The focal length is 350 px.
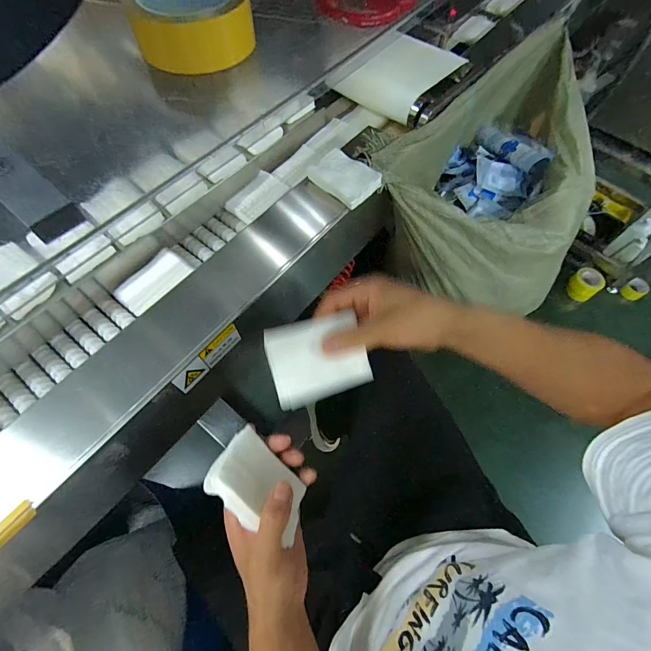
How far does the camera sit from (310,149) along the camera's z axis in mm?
648

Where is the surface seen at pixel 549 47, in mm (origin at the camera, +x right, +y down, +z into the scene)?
(527, -655, 816)

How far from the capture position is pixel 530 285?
0.873 meters

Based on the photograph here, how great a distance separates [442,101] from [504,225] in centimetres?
28.1

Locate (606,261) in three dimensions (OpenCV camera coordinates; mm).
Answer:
(1275, -292, 1572)

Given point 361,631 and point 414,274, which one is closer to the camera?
point 361,631

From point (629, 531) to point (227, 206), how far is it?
24.90 inches

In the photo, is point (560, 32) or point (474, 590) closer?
point (474, 590)

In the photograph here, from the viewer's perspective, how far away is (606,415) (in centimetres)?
36.9

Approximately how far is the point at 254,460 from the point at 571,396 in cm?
34.7

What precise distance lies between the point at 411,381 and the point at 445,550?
315mm

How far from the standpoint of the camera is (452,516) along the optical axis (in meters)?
0.600

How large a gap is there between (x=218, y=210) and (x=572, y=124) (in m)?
0.849

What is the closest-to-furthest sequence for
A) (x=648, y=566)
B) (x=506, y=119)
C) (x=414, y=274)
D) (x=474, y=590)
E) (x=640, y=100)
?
(x=648, y=566)
(x=474, y=590)
(x=414, y=274)
(x=506, y=119)
(x=640, y=100)

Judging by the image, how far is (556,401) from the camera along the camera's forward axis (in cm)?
39.3

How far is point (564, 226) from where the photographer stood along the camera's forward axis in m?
0.756

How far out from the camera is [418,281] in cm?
81.5

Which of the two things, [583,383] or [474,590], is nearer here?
[474,590]

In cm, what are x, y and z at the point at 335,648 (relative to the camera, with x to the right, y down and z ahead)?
(1.3, 42.8, 45.7)

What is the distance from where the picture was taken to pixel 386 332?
362mm

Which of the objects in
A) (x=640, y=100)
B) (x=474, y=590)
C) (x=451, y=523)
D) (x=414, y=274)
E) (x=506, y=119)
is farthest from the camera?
(x=640, y=100)

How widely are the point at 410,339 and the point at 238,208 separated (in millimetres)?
400

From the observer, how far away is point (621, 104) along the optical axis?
45.70 inches
